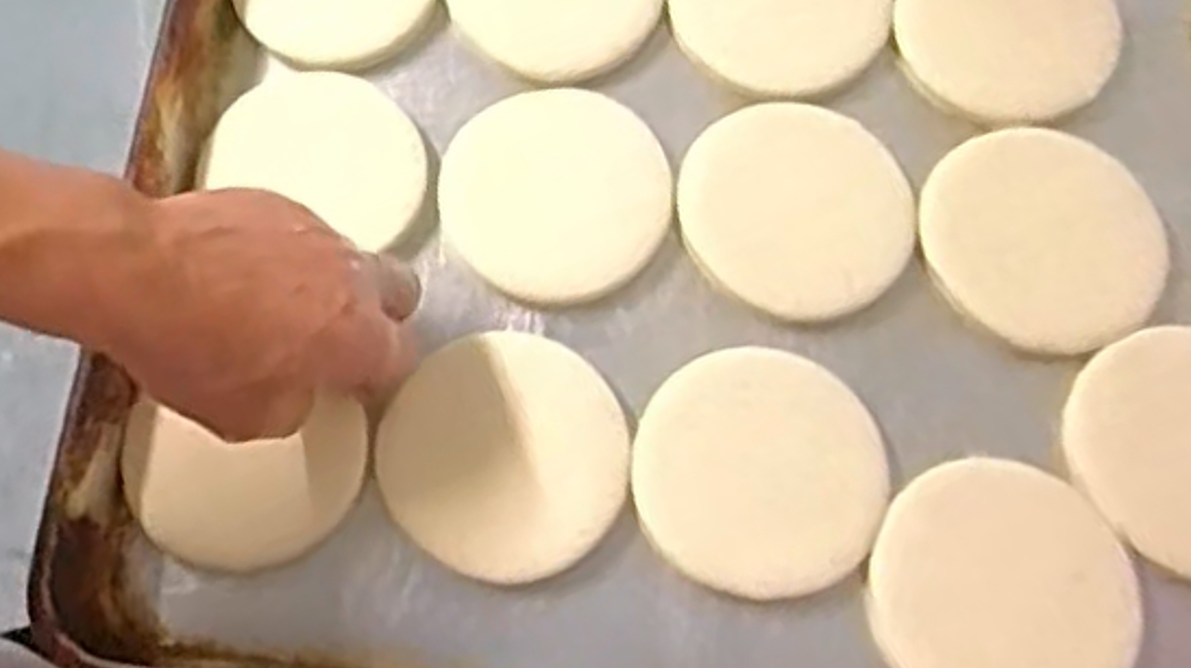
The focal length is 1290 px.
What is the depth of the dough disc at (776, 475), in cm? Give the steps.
Edges: (630, 475), (890, 475)
True size ≈ 10.9 cm
Size in pixels = 890 - 630 = 260 px
Depth = focal length * true size / size in pixels = 1290 * 10.9 / 260 = 54.1 cm
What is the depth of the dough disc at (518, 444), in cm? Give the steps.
Edges: (373, 459), (630, 459)
True size ≈ 10.7 cm
Size in pixels = 630 - 373 = 257 px
Depth = focal length * true size / size in pixels = 1290 * 10.7 / 257 = 53.7 cm
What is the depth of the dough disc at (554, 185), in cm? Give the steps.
Edges: (437, 198), (673, 198)
True size ≈ 10.7 cm
Size in pixels = 673 - 437 = 236 px
Depth = focal length * true size / size in pixels = 1290 * 10.7 / 236 = 58.5 cm
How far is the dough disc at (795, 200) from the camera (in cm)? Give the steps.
Edges: (677, 212), (916, 212)
True size ≈ 10.8 cm
Size in pixels = 916 - 677 = 239 px
Depth = focal length * true size / size in pixels = 1290 * 10.8 / 239 = 58.3 cm
